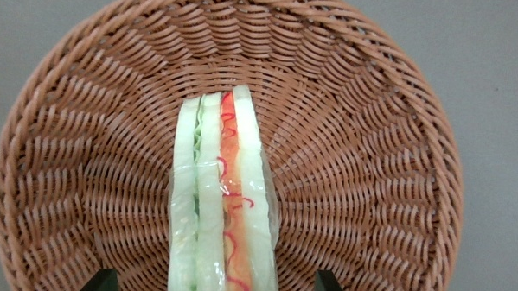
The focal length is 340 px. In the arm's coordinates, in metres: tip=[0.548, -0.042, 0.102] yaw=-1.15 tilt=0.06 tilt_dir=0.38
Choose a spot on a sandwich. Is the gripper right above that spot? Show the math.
Sandwich: at (222, 231)
Spot straight below the gripper: (218, 275)
Error right in the image ~ 0.002 m
Error up in the image ~ 0.024 m
Image right, in the arm's axes = (cos(yaw), sin(yaw)) = (cos(-1.15), sin(-1.15)) = (0.408, -0.913)
Image up, in the arm's axes = (-sin(yaw), cos(yaw)) = (0.913, 0.408)
Move = error right * image right + error up * image up = 0.002 * (0.408, -0.913) + 0.024 * (0.913, 0.408) = (0.023, 0.008) m
Target = tip + move = (0.548, -0.042) + (0.023, 0.008) = (0.571, -0.034) m
Length of the move = sqrt(0.023**2 + 0.008**2) = 0.024 m
Lined up (within 0.02 m)? 0.024 >= 0.02, so no
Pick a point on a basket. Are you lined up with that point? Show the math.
Basket: at (371, 138)
Spot straight below the gripper: (218, 275)
Error right in the image ~ 0.104 m
Error up in the image ~ 0.065 m
Image right, in the arm's axes = (cos(yaw), sin(yaw)) = (cos(-1.15), sin(-1.15)) = (0.408, -0.913)
Image up, in the arm's axes = (-sin(yaw), cos(yaw)) = (0.913, 0.408)
Move = error right * image right + error up * image up = 0.104 * (0.408, -0.913) + 0.065 * (0.913, 0.408) = (0.102, -0.068) m
Target = tip + move = (0.548, -0.042) + (0.102, -0.068) = (0.650, -0.110) m
Length of the move = sqrt(0.102**2 + (-0.068)**2) = 0.123 m
Lined up (within 0.02 m)? 0.123 >= 0.02, so no
